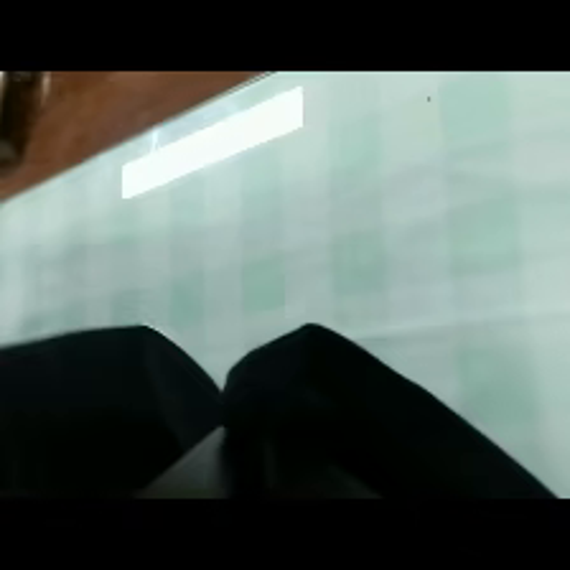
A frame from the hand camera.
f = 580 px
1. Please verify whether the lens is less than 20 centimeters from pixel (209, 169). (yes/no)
no
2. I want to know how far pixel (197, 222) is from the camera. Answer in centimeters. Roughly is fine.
47 centimeters
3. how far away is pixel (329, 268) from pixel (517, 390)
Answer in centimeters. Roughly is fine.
14 centimeters
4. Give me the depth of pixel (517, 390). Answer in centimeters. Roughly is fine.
30 centimeters
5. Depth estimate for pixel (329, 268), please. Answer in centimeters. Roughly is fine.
38 centimeters
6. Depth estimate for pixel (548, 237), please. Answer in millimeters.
300 millimeters
